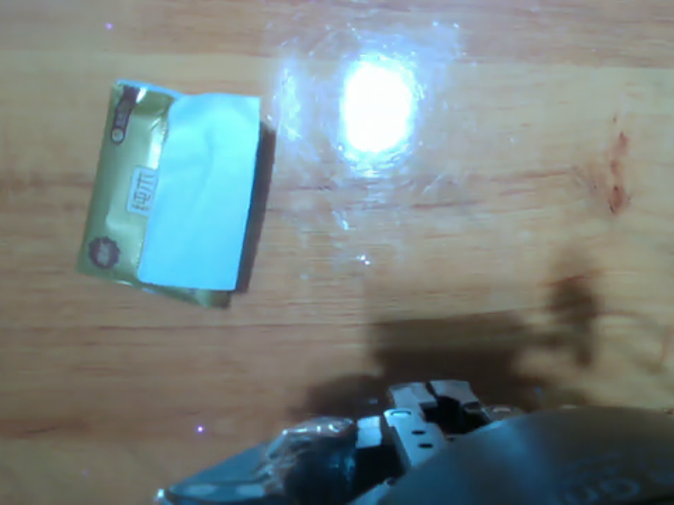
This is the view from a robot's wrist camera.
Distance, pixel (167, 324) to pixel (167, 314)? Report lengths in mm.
~7 millimeters
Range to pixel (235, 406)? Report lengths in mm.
~437 millimeters
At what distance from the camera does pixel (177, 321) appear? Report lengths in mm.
~436 millimeters
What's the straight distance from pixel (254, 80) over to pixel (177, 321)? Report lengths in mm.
~172 millimeters
